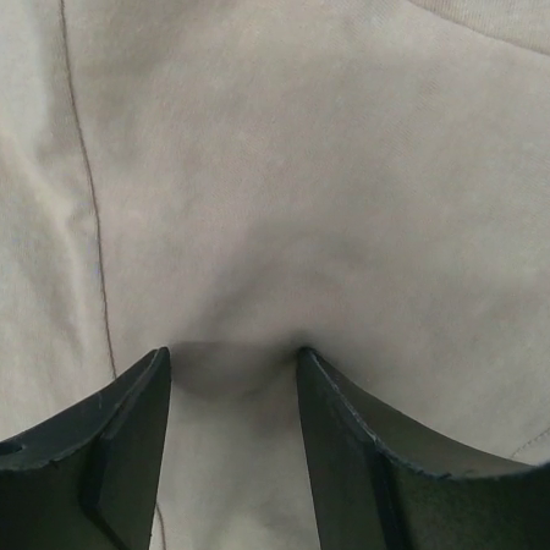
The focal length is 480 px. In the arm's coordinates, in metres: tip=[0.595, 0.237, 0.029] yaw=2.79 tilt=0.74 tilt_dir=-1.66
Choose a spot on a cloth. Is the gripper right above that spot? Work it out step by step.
Cloth: at (234, 183)
Spot straight below the gripper: (238, 351)
Error right in the image ≈ 0.000 m
Error up in the image ≈ 0.053 m
Image right, in the arm's axes = (cos(yaw), sin(yaw)) = (cos(2.79), sin(2.79)) = (-0.939, 0.344)
Image up, in the arm's axes = (-sin(yaw), cos(yaw)) = (-0.344, -0.939)
Move = error right * image right + error up * image up = 0.000 * (-0.939, 0.344) + 0.053 * (-0.344, -0.939) = (-0.018, -0.050) m
Goal = tip + move = (0.595, 0.237) + (-0.018, -0.050) = (0.577, 0.187) m
Length of the move = sqrt((-0.018)^2 + (-0.050)^2) = 0.053 m
Lined up (within 0.02 m)? 0.053 >= 0.02, so no
